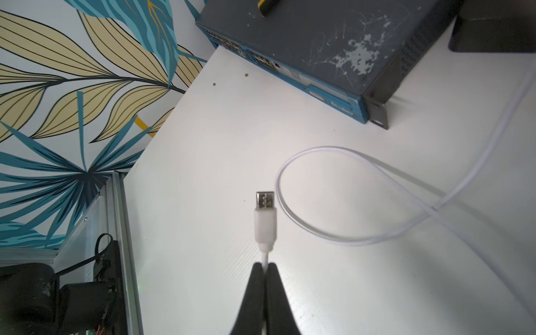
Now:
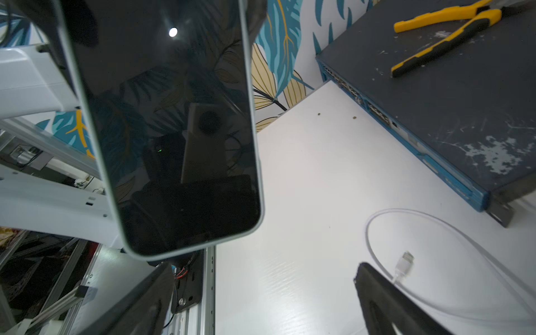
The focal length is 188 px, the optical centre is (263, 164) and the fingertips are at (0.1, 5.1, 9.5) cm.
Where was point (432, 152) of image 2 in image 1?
[311, 79]
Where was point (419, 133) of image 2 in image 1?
[295, 62]
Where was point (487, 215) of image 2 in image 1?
[371, 124]
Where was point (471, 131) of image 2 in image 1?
[335, 41]
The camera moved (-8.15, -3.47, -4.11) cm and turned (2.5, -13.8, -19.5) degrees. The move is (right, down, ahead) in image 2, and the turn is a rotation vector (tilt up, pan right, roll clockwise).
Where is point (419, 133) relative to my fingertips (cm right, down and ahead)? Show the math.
In image 1: (295, 62)
Lens distortion: small, but non-square pixels can throw off triangulation
Depth ~ 24.0 cm
Right of the camera ~ 20.0 cm
Down from the camera ~ -3.8 cm
From the fingertips = (right, down, depth) - fingertips = (20.0, -3.8, 24.0) - (0.1, 5.1, 9.5) = (19.9, -8.9, 14.5) cm
Would the fingertips close on that exact spot? no
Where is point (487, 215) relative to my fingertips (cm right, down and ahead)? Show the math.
In image 1: (371, 124)
Lens distortion: small
With the camera's turn undone = (371, 124) rotated by (-2.5, 13.8, 19.5) degrees = (449, 180)
Shift in x = 449 - 487 = -38 px
Pixels from centre = 449 - 263 = 186 px
Depth = (focal length * move right - pixels from centre * move ahead) / shift = (188 * (-8.15) - 186 * (-4.11)) / (-38) = (-1532.2 - (-764.46)) / (-38) = -767.74 / (-38) = 20.2 cm
Right of the camera ~ 24.1 cm
Down from the camera ~ 5.2 cm
From the fingertips = (right, down, depth) - fingertips = (24.1, 5.2, 20.2) - (0.1, 5.1, 9.5) = (24.0, 0.1, 10.7) cm
Would the fingertips close on that exact spot? no
